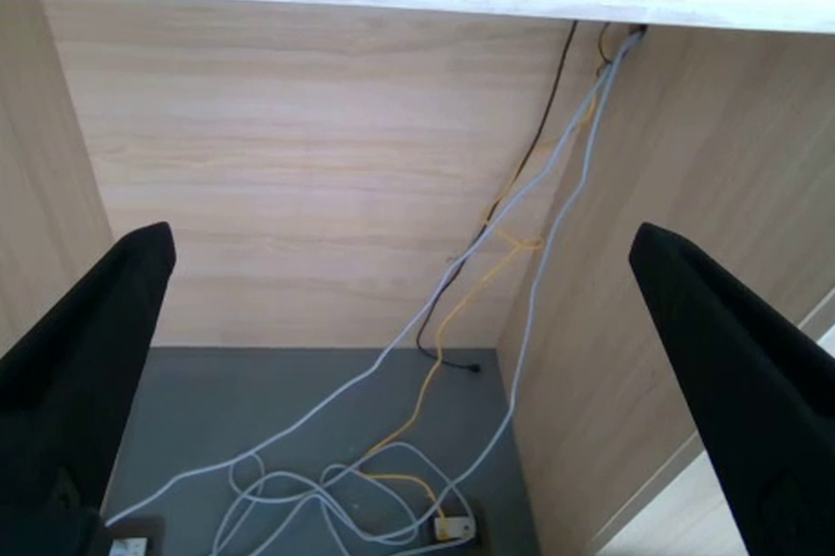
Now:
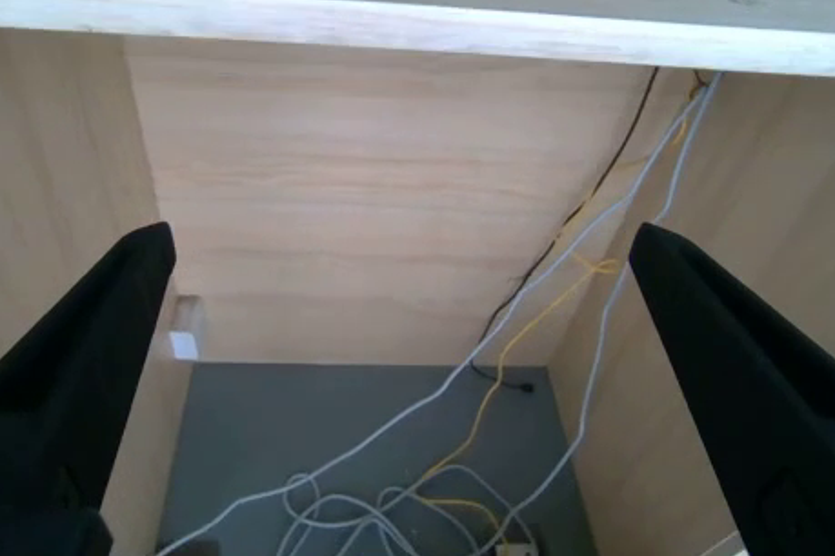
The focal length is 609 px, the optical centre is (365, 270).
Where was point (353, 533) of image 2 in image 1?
[295, 507]
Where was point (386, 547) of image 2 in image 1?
[327, 521]
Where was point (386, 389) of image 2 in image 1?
[334, 370]
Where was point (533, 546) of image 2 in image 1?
[471, 518]
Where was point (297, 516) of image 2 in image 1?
[241, 492]
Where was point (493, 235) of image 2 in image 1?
[427, 216]
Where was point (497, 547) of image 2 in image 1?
[435, 520]
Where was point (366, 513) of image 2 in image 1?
[309, 488]
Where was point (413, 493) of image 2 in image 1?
[356, 469]
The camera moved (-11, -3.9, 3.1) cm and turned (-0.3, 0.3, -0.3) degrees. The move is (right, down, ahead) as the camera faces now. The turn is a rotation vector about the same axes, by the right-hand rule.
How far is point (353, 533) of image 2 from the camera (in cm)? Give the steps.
In image 1: (295, 507)
Lens distortion: small
With the camera's turn undone = (295, 507) rotated by (0.3, -0.3, 0.3) degrees = (291, 503)
Shift in x = 291 − 353 = -62 px
Pixels from centre = 291 − 365 = -74 px
Depth = (focal length × move right − pixels from centre × move ahead) / shift = (609 × (-11) − (-74) × 3.1) / (-62) = (-6699 − (-229.4)) / (-62) = -6469.6 / (-62) = 104.3 cm
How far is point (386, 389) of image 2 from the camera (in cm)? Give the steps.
In image 1: (334, 370)
Lens distortion: small
With the camera's turn undone = (334, 370) rotated by (0.3, -0.3, 0.3) degrees = (330, 367)
Shift in x = 330 − 386 = -56 px
Pixels from centre = 330 − 365 = -35 px
Depth = (focal length × move right − pixels from centre × move ahead) / shift = (609 × (-11) − (-35) × 3.1) / (-56) = (-6699 − (-108.5)) / (-56) = -6590.5 / (-56) = 117.7 cm
